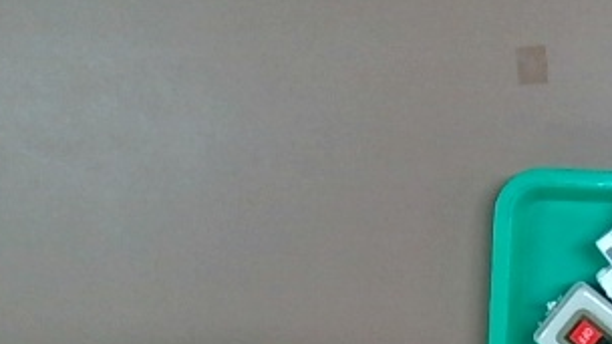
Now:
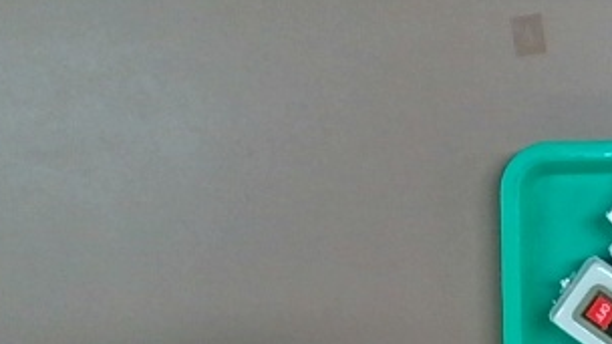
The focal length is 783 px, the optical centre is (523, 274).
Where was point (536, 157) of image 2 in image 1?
[531, 182]
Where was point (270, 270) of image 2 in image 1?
[266, 274]
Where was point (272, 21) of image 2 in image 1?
[286, 35]
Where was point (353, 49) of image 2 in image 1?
[362, 67]
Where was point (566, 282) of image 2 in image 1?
[552, 305]
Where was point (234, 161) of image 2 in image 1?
[239, 167]
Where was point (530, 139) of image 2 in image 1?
[527, 165]
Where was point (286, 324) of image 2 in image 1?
[278, 328]
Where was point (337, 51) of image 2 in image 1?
[346, 68]
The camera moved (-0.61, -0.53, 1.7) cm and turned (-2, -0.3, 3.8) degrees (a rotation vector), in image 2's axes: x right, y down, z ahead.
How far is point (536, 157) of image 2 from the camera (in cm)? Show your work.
Same point in image 1: (531, 182)
Lens distortion: small
Without the rotation = (531, 182) rotated by (2, 0.3, -3.8) degrees = (528, 154)
Parallax in x = 528 - 536 = -8 px, too small to triangulate
Estimated depth ~ 58.1 cm
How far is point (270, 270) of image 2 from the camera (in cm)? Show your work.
Same point in image 1: (266, 274)
Lens distortion: small
Without the rotation = (266, 274) rotated by (2, 0.3, -3.8) degrees = (270, 264)
Parallax in y = 264 - 270 = -6 px, too small to triangulate
Estimated depth ~ 61.5 cm
